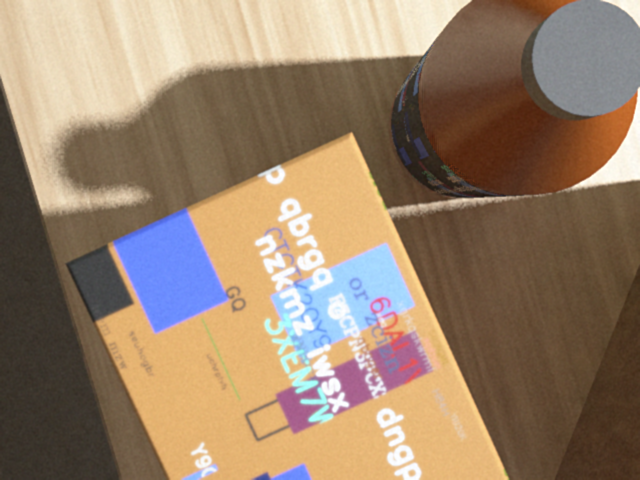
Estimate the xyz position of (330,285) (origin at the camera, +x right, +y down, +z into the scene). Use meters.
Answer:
(0.002, 0.008, 0.154)

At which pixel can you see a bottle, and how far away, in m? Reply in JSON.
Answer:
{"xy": [518, 98], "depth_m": 0.262}

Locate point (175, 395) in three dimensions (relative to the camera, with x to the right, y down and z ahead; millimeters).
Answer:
(-24, 26, 154)

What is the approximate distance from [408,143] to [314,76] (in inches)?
3.38

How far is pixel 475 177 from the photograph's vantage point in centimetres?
29.9

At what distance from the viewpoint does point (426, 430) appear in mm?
155

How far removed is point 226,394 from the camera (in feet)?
0.51

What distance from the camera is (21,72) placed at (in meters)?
0.44

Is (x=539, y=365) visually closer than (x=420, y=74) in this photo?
No

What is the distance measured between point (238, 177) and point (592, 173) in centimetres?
19.1

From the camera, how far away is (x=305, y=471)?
6.10 inches

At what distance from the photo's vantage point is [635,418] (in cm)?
38.4

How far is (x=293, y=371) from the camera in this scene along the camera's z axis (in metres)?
0.15

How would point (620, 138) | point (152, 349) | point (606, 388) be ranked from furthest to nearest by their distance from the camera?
point (606, 388) → point (620, 138) → point (152, 349)

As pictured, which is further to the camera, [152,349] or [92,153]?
[92,153]

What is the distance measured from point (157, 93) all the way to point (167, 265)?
299 mm

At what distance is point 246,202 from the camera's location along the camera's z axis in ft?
0.50

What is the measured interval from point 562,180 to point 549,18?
7.1 cm
